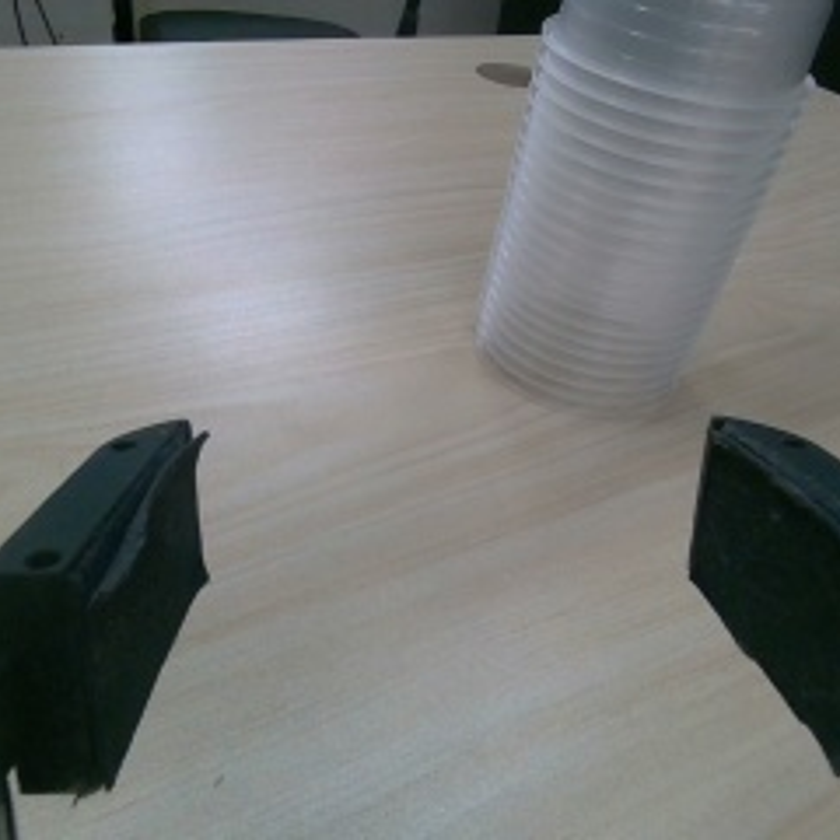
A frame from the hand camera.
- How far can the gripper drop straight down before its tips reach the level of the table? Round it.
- The drop is 3 in.
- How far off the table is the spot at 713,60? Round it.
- Its height is 4 in.
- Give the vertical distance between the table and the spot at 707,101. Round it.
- It's 4 in up.
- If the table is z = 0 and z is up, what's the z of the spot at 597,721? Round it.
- It's 0 in up.
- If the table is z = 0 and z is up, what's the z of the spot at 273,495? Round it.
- It's 0 in up.
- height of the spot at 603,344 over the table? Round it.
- Its height is 1 in.
